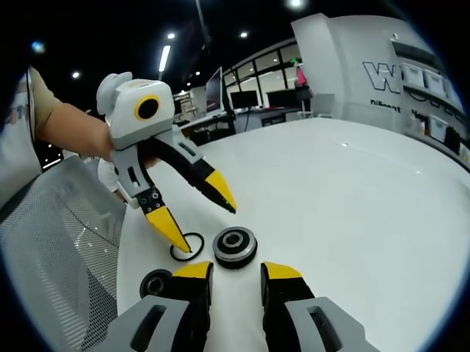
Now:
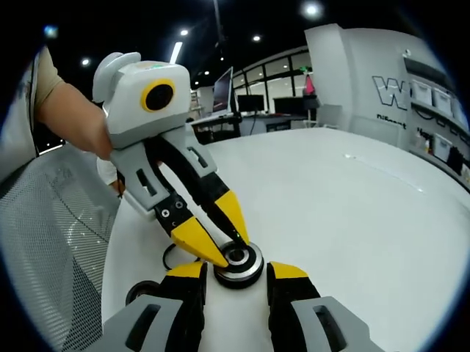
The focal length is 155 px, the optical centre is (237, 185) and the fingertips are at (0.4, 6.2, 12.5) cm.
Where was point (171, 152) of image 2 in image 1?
[165, 149]
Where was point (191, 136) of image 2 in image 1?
[178, 135]
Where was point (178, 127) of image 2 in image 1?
[168, 129]
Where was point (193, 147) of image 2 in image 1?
[182, 142]
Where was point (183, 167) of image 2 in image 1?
[177, 159]
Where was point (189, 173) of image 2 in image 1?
[182, 162]
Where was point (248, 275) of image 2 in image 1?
[242, 256]
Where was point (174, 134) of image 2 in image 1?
[165, 135]
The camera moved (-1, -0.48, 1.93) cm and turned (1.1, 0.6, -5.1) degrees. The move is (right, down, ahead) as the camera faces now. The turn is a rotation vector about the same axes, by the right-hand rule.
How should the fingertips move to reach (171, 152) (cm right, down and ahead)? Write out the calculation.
Same point in image 1: (165, 149)
Lens distortion: small
With the camera's turn undone = (165, 149) rotated by (-1.1, -0.6, 5.1) degrees = (167, 146)
Shift in y = 146 - 152 = -6 px, too small to triangulate
Estimated depth ~ 13.2 cm
Right of the camera ~ -6.0 cm
Down from the camera ~ -3.0 cm
Offset = (right, down, depth) - fingertips = (-6.0, -3.0, 13.2) - (0.4, 6.2, 12.5) = (-6.4, -9.2, 0.7) cm
Between the fingers? no
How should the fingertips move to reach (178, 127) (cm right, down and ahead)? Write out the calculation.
Same point in image 1: (168, 129)
Lens distortion: too large to triangulate
Estimated depth ~ 13.5 cm
Right of the camera ~ -5.6 cm
Down from the camera ~ -5.6 cm
Offset = (right, down, depth) - fingertips = (-5.6, -5.6, 13.5) - (0.4, 6.2, 12.5) = (-6.0, -11.8, 1.0) cm
Between the fingers? no
